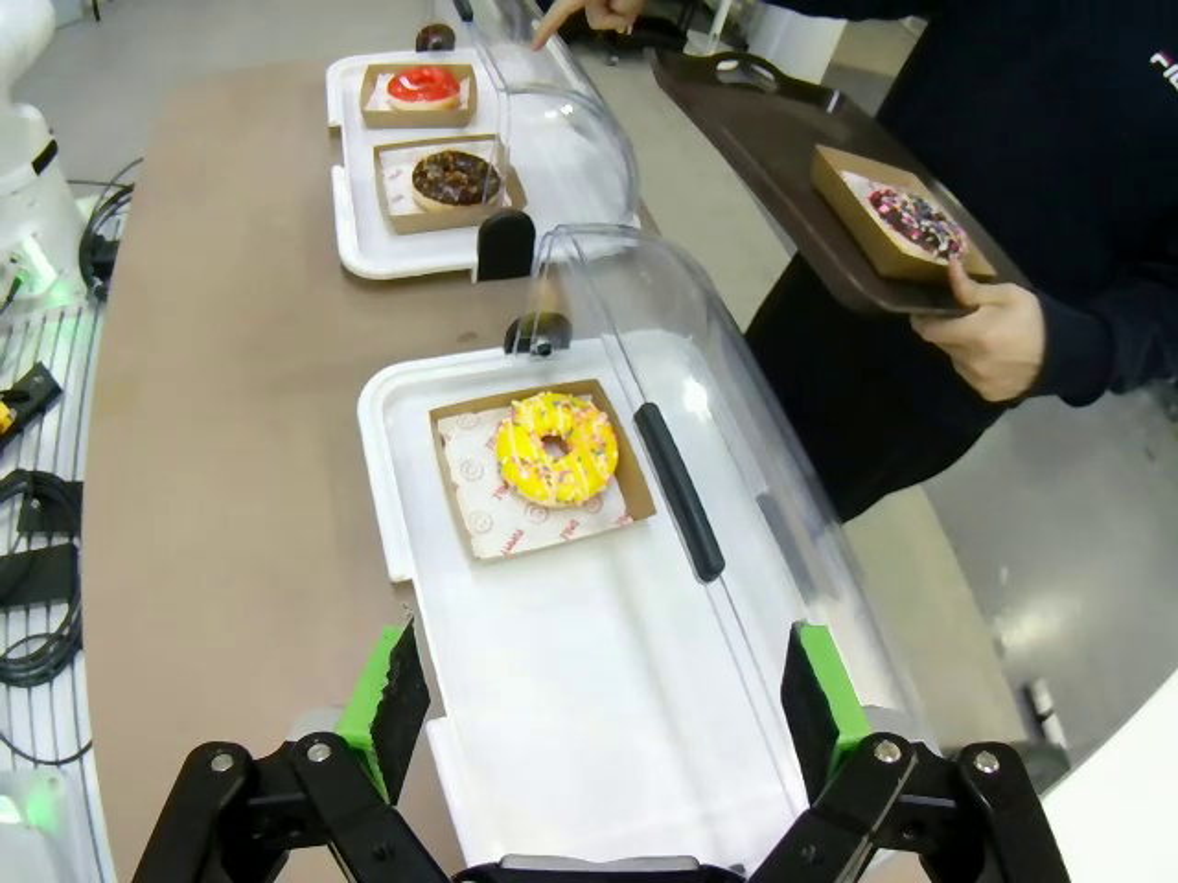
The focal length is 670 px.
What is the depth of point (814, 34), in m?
2.610
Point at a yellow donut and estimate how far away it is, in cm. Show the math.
Position in the image: (545, 479)
Endpoints: (496, 448), (617, 448)
Size in pixels = 617 - 496 = 121 px
Actual size ≈ 9.3 cm
Depth = focal length · actual size / size in pixels = 670 · 9.3 / 121 = 51.5 cm
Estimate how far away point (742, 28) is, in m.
2.951
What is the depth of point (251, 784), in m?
0.089
